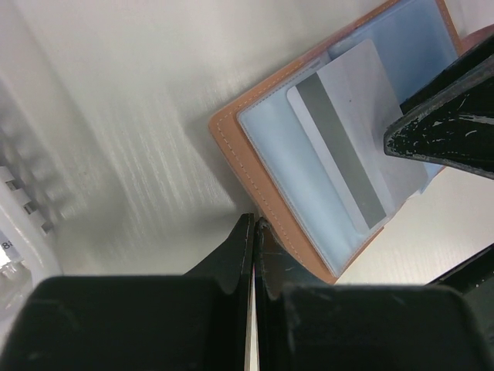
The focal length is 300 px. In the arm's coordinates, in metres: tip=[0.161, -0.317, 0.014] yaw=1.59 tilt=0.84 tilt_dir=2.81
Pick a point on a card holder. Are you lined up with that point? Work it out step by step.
Card holder: pixel (431, 36)
Going straight down, the gripper lands at: (251, 223)
Gap right in the picture: about 0.103 m
Gap up in the picture: about 0.099 m
Picture right, in the arm's axes = (cos(yaw), sin(yaw)) = (cos(1.59), sin(1.59)) = (-0.019, 1.000)
Picture up, in the arm's axes = (-sin(yaw), cos(yaw)) = (-1.000, -0.019)
Move = gap right * picture right + gap up * picture up = 0.103 * (-0.019, 1.000) + 0.099 * (-1.000, -0.019) = (-0.101, 0.101) m
Target = tip + move = (0.161, -0.317) + (-0.101, 0.101) = (0.060, -0.216) m
Distance to move = sqrt((-0.101)^2 + 0.101^2) = 0.143 m
Lined up (within 0.02 m)? 0.143 >= 0.02, so no
